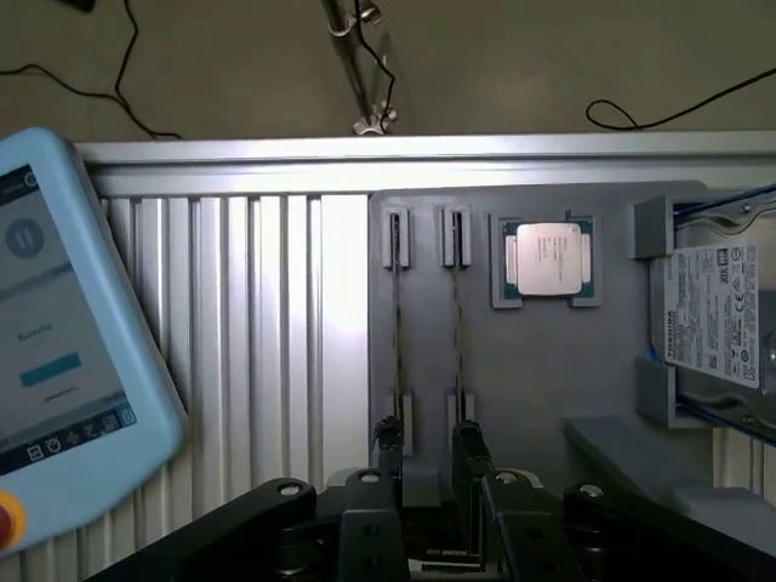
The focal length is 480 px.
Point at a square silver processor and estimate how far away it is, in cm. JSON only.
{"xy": [548, 254], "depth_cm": 27.6}
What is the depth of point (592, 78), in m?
1.131
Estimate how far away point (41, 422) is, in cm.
28.1
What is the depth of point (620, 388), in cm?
28.8
